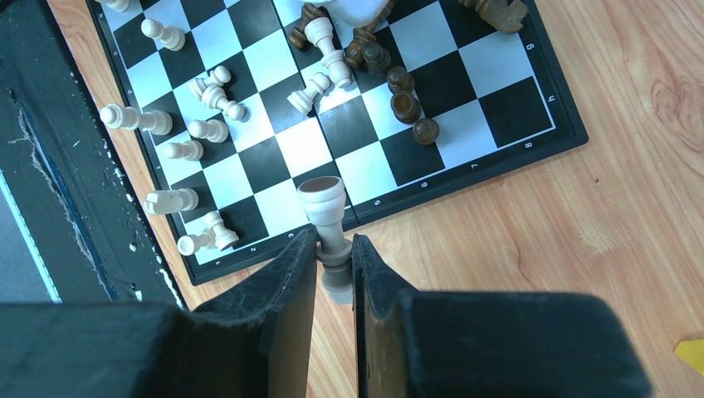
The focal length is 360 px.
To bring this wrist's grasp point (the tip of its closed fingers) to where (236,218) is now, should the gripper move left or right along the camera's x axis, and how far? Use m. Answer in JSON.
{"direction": "left", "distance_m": 0.075}

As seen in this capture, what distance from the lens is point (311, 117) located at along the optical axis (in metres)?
0.236

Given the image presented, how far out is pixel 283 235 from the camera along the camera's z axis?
24.9cm

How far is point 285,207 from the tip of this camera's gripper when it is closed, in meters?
0.105

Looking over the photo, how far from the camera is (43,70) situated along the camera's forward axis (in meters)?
0.313

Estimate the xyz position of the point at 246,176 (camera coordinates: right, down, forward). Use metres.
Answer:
(-0.072, -0.015, 0.252)

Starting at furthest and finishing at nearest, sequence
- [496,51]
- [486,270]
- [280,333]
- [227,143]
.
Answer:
[227,143]
[486,270]
[496,51]
[280,333]

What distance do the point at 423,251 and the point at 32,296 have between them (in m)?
0.367

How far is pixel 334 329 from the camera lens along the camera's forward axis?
263 millimetres

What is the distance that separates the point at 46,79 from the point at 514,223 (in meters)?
0.403

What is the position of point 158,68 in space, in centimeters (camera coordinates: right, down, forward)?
(-14.1, -9.6, 26.3)

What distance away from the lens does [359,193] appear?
233mm

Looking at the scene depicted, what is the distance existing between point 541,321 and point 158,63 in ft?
0.985

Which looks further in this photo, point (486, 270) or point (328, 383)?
point (328, 383)

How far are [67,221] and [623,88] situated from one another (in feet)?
1.427

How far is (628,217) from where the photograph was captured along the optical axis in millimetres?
209

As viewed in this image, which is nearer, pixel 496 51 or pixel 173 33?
pixel 496 51

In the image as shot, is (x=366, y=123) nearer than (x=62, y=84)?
Yes

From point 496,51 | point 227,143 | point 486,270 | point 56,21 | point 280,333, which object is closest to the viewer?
point 280,333

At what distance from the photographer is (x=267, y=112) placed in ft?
0.799

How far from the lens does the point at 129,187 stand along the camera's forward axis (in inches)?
11.87

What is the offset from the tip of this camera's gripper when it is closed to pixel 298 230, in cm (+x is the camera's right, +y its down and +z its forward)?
(-2.9, 0.5, 9.7)

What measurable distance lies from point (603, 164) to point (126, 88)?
33.5 centimetres

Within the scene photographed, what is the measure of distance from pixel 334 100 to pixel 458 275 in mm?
142

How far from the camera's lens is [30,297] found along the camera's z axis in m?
0.336

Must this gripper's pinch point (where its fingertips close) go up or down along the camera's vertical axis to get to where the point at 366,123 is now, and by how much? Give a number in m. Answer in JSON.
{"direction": "up", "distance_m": 0.065}

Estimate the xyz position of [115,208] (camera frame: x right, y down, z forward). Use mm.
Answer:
(-201, 10, 306)
